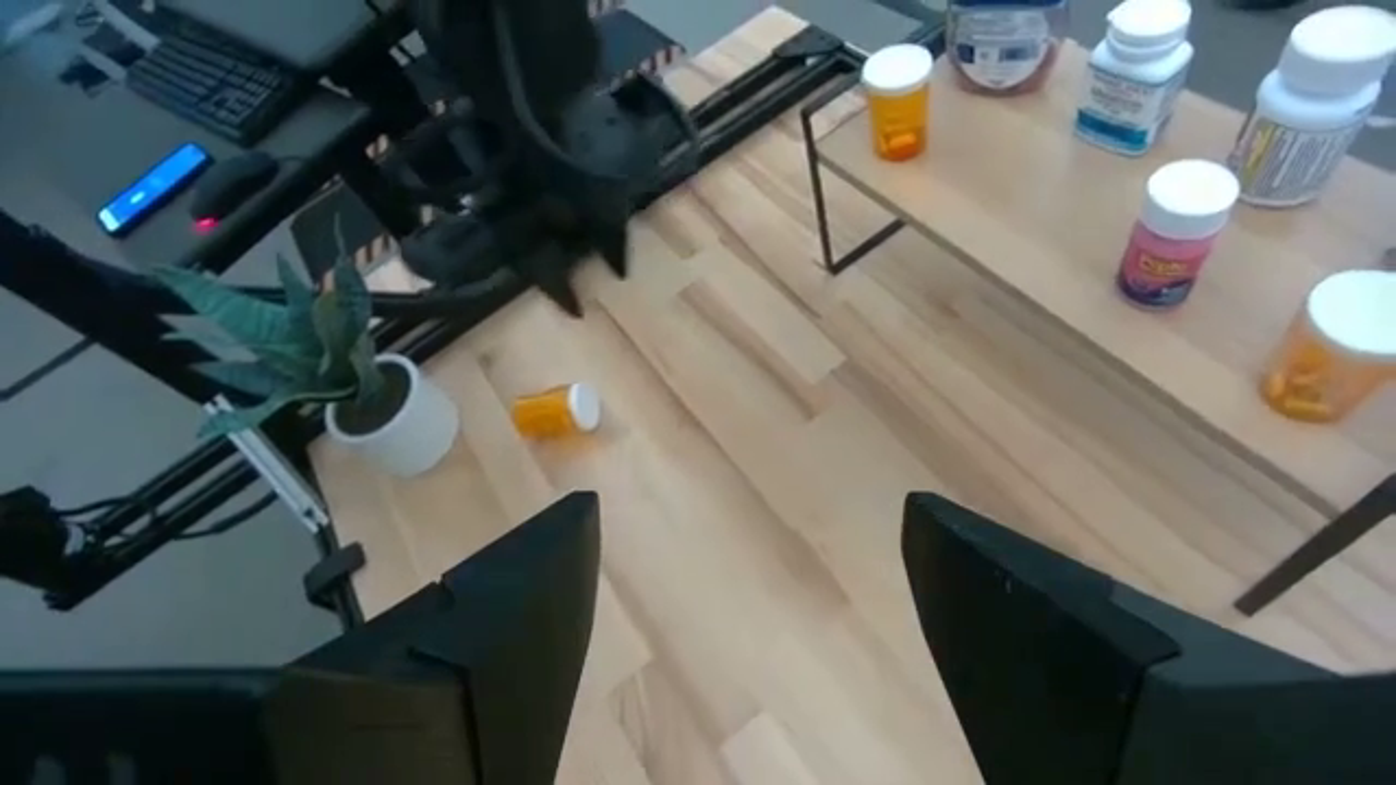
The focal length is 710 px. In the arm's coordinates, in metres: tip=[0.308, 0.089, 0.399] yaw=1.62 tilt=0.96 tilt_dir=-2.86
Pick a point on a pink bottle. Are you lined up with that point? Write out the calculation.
Pink bottle: pixel (1194, 188)
Going straight down, the gripper lands at: (907, 766)
Error right in the image ≈ 0.184 m
Error up in the image ≈ 0.230 m
Image right, in the arm's axes = (cos(yaw), sin(yaw)) = (cos(1.62), sin(1.62)) = (-0.049, 0.999)
Image up, in the arm's axes = (-sin(yaw), cos(yaw)) = (-0.999, -0.049)
Move = error right × image right + error up × image up = 0.184 × (-0.049, 0.999) + 0.230 × (-0.999, -0.049) = (-0.239, 0.173) m
New position = tip + move = (0.308, 0.089) + (-0.239, 0.173) = (0.069, 0.262) m
Length of the move = √((-0.239)² + 0.173²) = 0.295 m
Lined up (within 0.02 m)? 0.295 ≥ 0.02, so no
